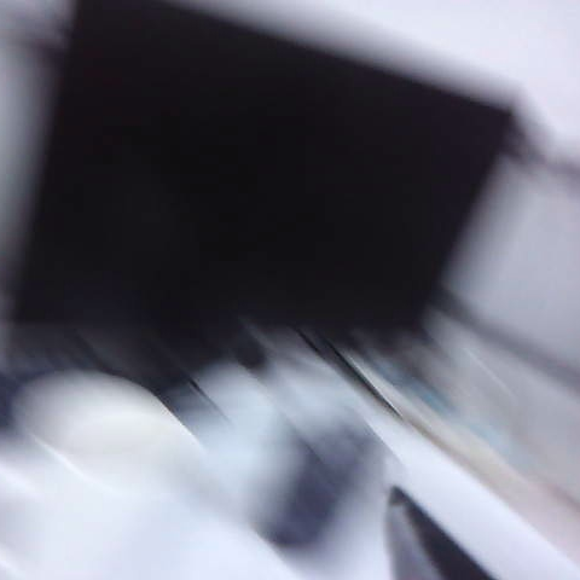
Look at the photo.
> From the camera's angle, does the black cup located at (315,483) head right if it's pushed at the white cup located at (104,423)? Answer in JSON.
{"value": "no"}
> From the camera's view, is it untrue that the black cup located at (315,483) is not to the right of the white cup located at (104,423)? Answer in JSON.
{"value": "yes"}
